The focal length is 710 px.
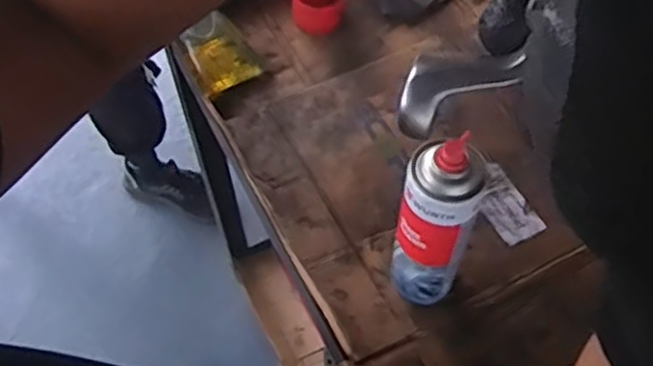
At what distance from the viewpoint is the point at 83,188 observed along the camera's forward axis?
73.91 inches

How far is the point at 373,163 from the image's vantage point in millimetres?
816

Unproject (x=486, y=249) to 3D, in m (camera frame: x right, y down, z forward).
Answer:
(0.172, 0.071, 0.763)

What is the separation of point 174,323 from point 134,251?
8.34 inches

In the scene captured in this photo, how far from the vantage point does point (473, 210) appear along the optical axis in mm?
576

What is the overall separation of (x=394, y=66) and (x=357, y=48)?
0.181 ft

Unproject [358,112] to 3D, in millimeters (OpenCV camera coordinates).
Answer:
(38, -84, 853)

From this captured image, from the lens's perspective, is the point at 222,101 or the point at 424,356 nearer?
the point at 424,356

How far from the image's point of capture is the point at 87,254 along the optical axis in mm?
1730

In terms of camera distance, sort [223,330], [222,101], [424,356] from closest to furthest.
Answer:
[424,356]
[222,101]
[223,330]

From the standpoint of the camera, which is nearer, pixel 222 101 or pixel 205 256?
pixel 222 101

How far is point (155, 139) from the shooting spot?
1.60 metres

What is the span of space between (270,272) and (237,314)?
125 millimetres

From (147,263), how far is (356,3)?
975mm

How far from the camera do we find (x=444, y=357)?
0.68m

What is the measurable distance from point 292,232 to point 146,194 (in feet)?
3.32

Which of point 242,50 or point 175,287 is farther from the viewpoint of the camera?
point 175,287

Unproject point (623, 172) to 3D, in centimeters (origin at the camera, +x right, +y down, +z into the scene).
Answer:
(6.6, -0.2, 15.7)

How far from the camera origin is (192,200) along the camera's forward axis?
5.609ft

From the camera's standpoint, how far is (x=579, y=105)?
5.74 inches

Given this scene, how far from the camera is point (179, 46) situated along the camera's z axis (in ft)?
2.94

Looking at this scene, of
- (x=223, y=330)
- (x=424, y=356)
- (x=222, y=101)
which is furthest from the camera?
(x=223, y=330)

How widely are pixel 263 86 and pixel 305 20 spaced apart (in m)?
0.11
